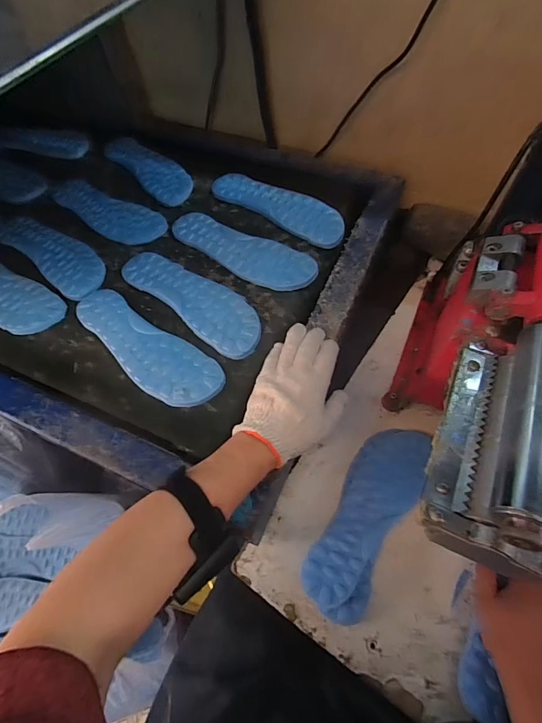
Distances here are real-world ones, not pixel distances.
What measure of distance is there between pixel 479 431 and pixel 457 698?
0.293 m

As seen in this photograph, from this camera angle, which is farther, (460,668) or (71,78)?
(71,78)

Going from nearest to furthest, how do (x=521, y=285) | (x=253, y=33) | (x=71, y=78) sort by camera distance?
(x=521, y=285) → (x=253, y=33) → (x=71, y=78)

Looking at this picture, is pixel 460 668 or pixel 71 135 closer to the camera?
pixel 460 668

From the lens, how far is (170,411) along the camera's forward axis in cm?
44.3

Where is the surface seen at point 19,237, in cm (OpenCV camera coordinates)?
(-40.1, -19.7, 59.9)

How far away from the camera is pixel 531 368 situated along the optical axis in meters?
0.287

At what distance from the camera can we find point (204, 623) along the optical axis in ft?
1.459

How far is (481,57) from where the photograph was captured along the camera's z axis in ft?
1.569

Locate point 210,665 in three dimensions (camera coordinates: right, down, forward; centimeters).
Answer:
(-6.5, 32.8, 40.5)

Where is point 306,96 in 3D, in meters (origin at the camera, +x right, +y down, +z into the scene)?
(0.057, -0.429, 0.609)

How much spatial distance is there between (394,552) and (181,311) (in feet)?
1.327

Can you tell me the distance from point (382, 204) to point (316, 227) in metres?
0.116

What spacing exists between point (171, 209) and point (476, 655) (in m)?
0.711

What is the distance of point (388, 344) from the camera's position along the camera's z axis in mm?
590

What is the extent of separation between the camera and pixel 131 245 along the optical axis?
0.588 meters

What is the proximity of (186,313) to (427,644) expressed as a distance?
0.476m

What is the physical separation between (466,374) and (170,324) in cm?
35.7

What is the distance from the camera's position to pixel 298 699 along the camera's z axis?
347mm

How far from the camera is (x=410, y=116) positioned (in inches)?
22.17

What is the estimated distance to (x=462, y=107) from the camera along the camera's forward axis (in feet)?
1.743

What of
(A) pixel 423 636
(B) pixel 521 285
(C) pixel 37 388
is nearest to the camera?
(B) pixel 521 285

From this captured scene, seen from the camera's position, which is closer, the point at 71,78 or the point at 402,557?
the point at 402,557
